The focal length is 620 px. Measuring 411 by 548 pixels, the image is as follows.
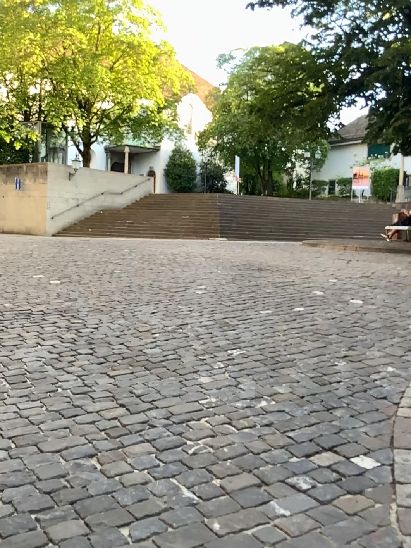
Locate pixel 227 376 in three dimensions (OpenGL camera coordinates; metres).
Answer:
(0.15, -0.73, -4.37)

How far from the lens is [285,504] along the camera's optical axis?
2672mm

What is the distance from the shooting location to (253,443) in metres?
3.29

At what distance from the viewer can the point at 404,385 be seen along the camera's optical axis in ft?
14.0

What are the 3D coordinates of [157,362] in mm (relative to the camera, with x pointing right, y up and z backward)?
(-363, -664, -4640)

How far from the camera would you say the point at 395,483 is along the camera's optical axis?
2.88 m

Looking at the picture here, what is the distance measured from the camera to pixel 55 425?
3.38 metres

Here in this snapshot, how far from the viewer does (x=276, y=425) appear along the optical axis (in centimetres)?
353

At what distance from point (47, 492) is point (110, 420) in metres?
0.87

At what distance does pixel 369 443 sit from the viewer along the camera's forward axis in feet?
10.9

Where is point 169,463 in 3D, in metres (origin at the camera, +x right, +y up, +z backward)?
(-0.18, -0.93, -3.01)

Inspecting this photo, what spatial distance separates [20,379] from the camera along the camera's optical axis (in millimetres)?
4122

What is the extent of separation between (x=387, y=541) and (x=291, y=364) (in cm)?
229

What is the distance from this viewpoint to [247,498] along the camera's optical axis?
107 inches
